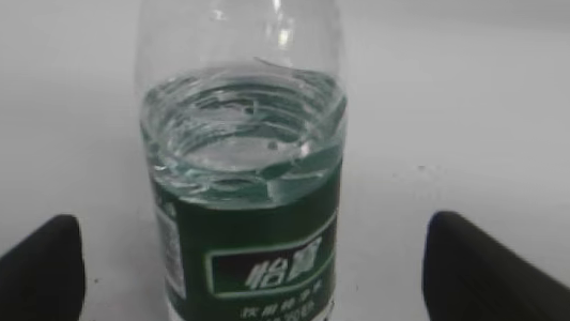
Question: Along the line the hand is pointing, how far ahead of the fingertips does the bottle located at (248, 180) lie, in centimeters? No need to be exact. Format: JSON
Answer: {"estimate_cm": 1}

